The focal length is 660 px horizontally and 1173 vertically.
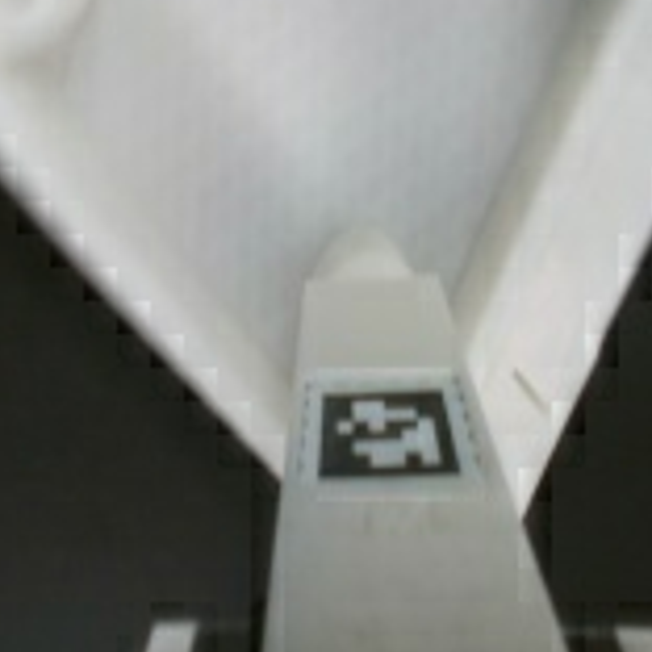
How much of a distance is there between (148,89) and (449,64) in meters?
0.080

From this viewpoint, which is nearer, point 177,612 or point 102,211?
point 102,211

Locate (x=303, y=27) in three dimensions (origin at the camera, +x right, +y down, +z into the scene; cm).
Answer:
(-0.6, -4.5, 17.5)

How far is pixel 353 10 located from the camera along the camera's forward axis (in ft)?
0.576

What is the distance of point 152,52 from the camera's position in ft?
0.572

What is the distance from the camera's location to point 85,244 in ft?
0.505

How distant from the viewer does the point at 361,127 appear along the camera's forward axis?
180 millimetres

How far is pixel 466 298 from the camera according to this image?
17.7 centimetres

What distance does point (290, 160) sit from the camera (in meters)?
0.180

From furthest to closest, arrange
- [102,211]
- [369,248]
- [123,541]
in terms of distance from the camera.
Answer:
[123,541] → [369,248] → [102,211]

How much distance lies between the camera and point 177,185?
18.0 cm

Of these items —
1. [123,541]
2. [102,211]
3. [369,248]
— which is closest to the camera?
[102,211]

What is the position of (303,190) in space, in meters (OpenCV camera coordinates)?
(-0.006, -0.021, 0.182)

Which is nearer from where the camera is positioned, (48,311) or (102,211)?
(102,211)

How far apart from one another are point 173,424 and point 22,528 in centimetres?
4.6

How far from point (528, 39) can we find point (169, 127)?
0.321 feet

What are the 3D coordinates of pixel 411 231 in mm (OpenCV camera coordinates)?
(24, -15, 185)

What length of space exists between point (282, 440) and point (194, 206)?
0.046 meters

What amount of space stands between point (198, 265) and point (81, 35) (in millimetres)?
44

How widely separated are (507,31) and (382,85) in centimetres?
3.5

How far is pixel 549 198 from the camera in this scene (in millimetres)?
160

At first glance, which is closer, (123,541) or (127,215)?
(127,215)

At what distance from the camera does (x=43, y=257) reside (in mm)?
184
